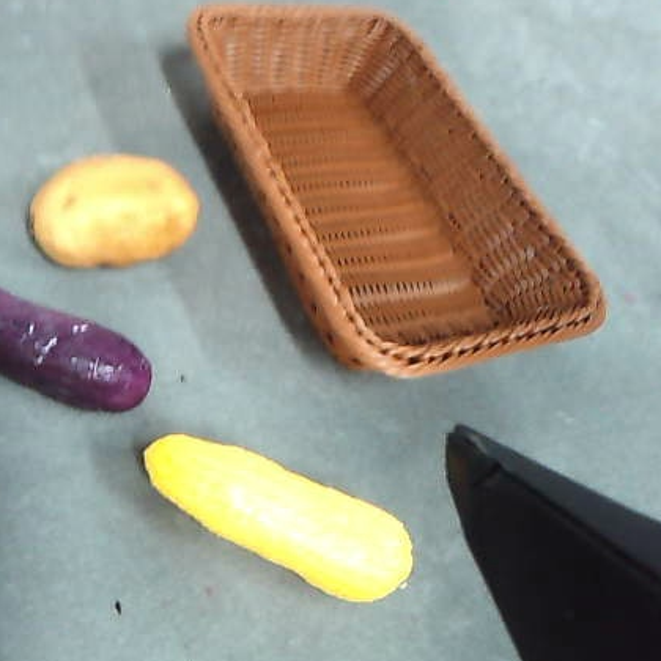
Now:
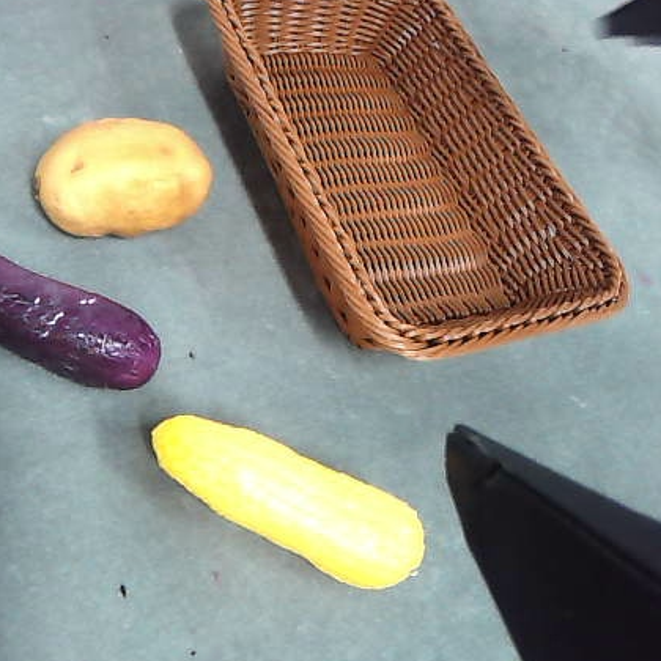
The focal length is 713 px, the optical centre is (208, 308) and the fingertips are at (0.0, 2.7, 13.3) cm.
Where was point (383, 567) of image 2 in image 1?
[371, 579]
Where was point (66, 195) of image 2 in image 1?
[59, 229]
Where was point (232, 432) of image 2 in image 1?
[221, 450]
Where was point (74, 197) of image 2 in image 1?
[67, 231]
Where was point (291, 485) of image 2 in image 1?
[281, 501]
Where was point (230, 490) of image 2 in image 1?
[221, 507]
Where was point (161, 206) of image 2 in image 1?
[149, 238]
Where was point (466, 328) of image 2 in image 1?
[447, 345]
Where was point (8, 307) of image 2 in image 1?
[4, 335]
